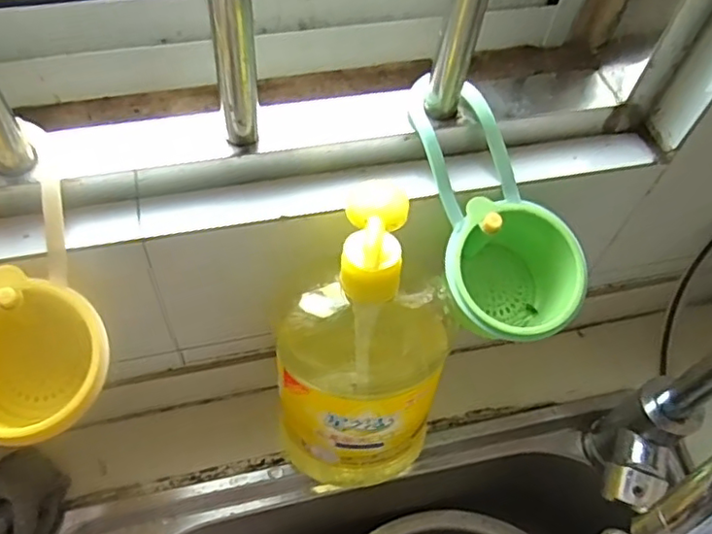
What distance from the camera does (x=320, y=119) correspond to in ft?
1.277

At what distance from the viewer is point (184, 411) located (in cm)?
52.0

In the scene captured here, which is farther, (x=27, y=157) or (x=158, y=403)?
(x=158, y=403)

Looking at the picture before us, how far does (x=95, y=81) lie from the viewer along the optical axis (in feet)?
1.284

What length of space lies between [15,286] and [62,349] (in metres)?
0.066

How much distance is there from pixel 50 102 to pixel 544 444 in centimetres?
47.7

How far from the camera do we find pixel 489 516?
598mm

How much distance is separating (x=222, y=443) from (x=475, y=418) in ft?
0.722

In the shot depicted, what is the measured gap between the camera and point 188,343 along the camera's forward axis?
0.474m

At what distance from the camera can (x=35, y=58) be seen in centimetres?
36.6

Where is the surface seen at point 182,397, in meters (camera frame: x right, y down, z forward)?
(-0.151, 0.113, 0.523)

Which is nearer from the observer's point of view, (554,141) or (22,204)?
(22,204)

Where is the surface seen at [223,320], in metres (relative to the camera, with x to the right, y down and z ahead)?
(-0.105, 0.043, 0.480)

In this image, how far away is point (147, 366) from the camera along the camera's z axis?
1.551ft

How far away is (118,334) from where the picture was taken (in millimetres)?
449

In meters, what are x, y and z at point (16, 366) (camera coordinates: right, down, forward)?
(-0.206, 0.061, 0.363)

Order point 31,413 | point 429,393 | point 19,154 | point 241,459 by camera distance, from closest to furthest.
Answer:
point 19,154 → point 31,413 → point 429,393 → point 241,459

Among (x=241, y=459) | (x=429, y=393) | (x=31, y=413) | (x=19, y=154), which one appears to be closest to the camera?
(x=19, y=154)

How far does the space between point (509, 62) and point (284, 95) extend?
17.3cm

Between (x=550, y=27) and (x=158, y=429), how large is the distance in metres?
0.441

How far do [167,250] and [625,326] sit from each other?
43.4cm

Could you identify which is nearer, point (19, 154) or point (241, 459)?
point (19, 154)

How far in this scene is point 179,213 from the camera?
0.369 m
